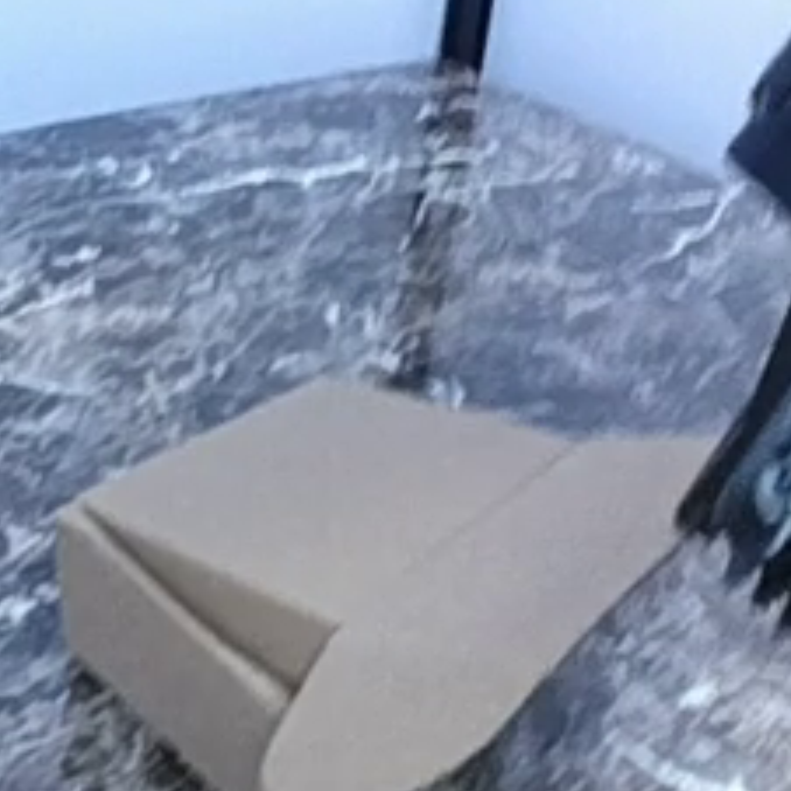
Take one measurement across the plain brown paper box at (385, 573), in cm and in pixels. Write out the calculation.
Actual size ≈ 16.3 cm
Endpoints: (129, 702), (658, 438)
Size in the image = sqrt((658 - 129)^2 + (702 - 438)^2) = 591 px
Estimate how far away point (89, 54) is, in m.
0.799
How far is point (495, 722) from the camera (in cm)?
21.8
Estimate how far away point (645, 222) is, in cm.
70.0
